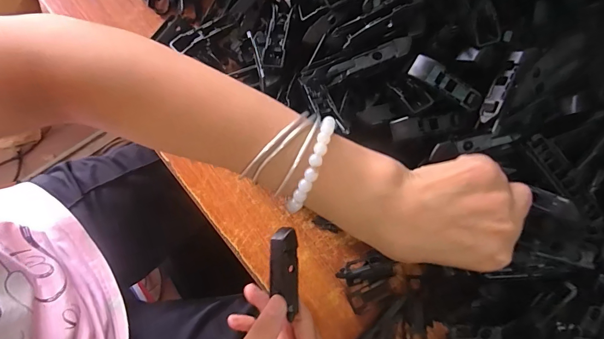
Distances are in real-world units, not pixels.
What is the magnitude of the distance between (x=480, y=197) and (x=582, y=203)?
0.113m

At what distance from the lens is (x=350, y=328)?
11.60 inches

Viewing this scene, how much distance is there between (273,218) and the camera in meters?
0.318

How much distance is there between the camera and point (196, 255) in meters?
0.518

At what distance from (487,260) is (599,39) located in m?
0.202

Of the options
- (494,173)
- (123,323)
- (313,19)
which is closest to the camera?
(494,173)

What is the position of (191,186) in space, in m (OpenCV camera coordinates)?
(-0.100, 0.015, 0.321)

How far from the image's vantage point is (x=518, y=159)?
26.6 cm

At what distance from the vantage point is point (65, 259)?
14.93 inches

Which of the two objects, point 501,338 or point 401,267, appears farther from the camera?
point 401,267

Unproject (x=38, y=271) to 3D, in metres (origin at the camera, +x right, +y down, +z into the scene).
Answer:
(-0.254, 0.098, 0.345)

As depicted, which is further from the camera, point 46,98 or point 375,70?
point 375,70

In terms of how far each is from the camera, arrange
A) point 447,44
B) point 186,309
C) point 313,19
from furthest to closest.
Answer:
1. point 186,309
2. point 313,19
3. point 447,44

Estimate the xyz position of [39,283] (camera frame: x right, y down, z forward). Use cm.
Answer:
(-25.1, 10.9, 34.2)

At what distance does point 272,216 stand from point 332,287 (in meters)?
0.080

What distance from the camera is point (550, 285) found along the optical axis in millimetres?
257

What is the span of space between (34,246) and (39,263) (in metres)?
0.017

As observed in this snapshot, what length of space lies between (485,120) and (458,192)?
8.2 centimetres

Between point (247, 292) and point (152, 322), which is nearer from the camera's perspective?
point (247, 292)

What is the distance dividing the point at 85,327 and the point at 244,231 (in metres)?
0.190

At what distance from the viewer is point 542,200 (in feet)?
0.835

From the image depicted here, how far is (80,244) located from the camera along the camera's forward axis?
39.7 cm

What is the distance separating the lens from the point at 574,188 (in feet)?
0.854
